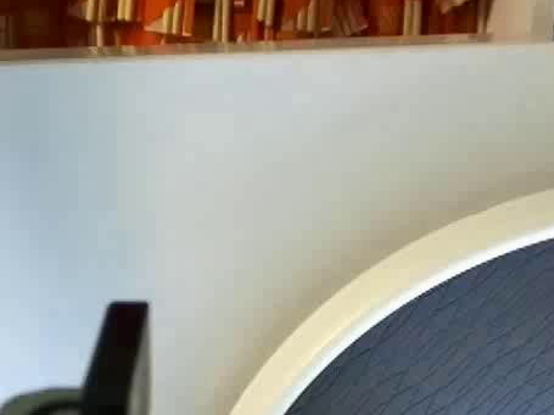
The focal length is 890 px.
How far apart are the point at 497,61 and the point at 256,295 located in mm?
156

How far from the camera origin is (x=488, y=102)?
0.42 metres

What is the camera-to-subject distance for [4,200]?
40.7 centimetres

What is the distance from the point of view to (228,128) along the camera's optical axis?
0.41m

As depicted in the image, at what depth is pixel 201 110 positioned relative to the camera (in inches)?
15.92

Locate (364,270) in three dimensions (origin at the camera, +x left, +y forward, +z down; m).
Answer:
(-0.042, 0.436, 0.031)

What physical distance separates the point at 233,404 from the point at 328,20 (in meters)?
0.22

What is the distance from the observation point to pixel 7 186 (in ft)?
1.33

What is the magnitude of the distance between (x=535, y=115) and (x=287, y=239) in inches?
5.02

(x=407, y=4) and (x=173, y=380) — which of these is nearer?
(x=173, y=380)

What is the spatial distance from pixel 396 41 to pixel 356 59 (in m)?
0.03

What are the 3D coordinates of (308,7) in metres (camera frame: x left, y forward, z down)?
(-0.017, 0.510, -0.112)

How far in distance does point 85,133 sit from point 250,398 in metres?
0.15

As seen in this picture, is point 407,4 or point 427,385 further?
point 407,4

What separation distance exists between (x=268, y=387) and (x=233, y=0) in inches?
9.00

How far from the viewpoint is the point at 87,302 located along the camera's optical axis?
0.43 meters

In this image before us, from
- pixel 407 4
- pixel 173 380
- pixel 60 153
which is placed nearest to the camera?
pixel 60 153

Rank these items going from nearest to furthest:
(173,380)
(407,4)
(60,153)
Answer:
(60,153)
(173,380)
(407,4)

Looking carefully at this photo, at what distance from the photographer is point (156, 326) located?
434mm

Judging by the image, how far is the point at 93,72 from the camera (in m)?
0.39

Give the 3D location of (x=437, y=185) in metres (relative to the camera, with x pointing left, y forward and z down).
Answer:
(-0.075, 0.428, -0.010)

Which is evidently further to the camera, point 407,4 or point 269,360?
point 407,4

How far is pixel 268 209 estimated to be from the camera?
0.42 m
